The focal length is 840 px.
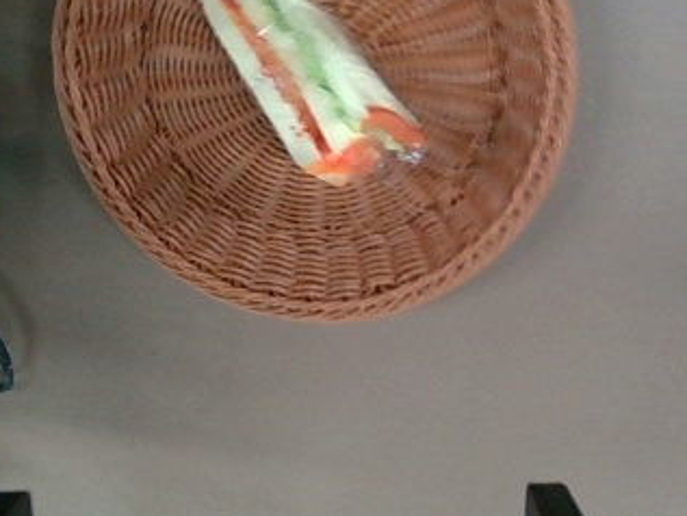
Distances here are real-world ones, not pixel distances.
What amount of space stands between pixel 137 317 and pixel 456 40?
29.3 cm

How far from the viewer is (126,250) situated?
0.583 m

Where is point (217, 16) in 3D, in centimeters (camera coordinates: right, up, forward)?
(-6.9, 13.5, 46.6)

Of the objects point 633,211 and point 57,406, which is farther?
point 57,406

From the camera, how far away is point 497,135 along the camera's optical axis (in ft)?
1.636

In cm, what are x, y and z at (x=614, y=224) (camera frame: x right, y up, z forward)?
(17.6, 2.2, 53.5)

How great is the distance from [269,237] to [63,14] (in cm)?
18.0

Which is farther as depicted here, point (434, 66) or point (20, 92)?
point (20, 92)

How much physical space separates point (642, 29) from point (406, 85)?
14.5 cm

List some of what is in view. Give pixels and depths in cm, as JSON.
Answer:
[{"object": "sandwich", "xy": [310, 68], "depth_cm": 41.9}, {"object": "basket", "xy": [167, 224], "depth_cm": 52.6}]

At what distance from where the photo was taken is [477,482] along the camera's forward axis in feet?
2.051

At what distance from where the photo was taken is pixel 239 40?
0.454 m

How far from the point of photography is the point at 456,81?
1.632ft

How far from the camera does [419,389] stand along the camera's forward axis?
60.0cm

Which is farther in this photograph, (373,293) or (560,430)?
(560,430)

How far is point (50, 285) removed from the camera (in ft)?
1.968

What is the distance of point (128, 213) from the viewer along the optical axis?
511 millimetres

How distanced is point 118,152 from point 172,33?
7.9 centimetres
